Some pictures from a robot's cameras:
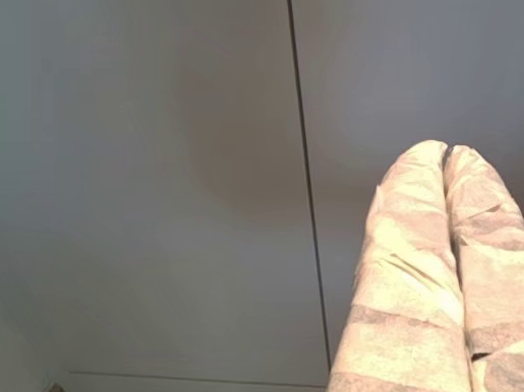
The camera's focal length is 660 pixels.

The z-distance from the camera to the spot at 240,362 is 1131 mm.
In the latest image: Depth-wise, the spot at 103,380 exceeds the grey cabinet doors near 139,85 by 456 mm.
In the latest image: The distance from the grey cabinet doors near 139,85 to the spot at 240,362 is 538 mm.
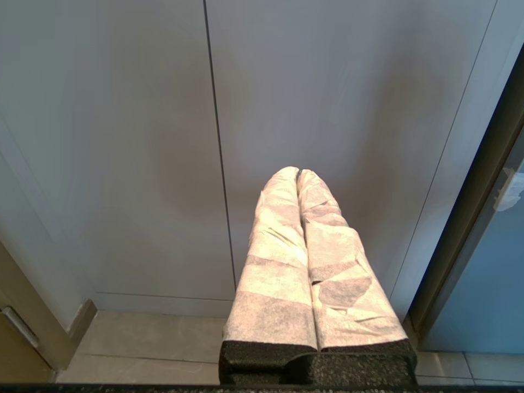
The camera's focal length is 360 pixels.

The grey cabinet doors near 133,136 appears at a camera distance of 748 mm.
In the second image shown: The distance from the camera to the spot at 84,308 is 1177 mm.
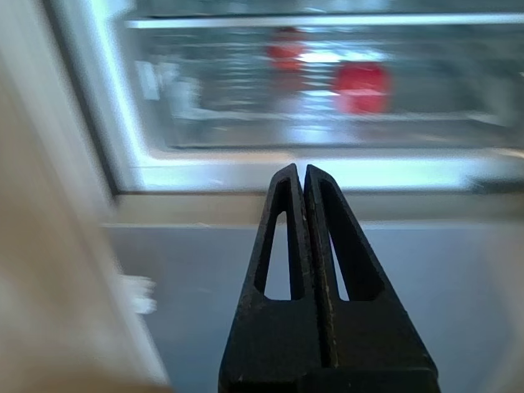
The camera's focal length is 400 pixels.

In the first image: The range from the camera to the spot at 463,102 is 711 mm.
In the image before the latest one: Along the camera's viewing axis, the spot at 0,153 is 789 mm out.
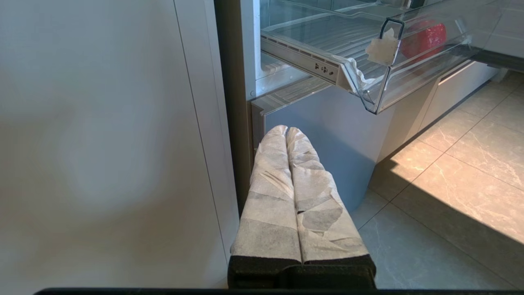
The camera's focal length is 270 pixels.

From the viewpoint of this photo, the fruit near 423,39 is 392 mm away.
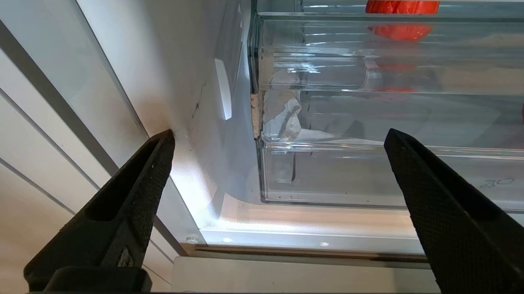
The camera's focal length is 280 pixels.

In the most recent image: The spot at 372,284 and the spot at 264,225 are 107 mm apart.
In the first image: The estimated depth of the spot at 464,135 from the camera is 721 mm.
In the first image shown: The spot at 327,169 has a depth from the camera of 816 mm.
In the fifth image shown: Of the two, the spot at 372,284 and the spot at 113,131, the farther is the spot at 372,284.
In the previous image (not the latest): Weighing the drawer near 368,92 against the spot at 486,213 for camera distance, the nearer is the drawer near 368,92.
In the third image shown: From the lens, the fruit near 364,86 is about 503 mm away.
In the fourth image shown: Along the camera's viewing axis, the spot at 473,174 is 1447 mm out.
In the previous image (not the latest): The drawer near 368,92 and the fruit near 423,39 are 105 mm apart.
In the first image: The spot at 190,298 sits 1035 mm from the camera.
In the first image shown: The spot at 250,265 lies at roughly 959 mm from the camera.
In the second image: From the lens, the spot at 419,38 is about 590 mm away.
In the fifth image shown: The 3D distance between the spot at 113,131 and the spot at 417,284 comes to 258 mm.
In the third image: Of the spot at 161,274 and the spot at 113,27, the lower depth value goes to the spot at 113,27.
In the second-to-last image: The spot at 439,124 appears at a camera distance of 1762 mm.
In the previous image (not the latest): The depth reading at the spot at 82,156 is 428 mm.
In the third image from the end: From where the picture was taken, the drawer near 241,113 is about 515 mm away.
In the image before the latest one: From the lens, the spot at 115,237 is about 556 mm away.
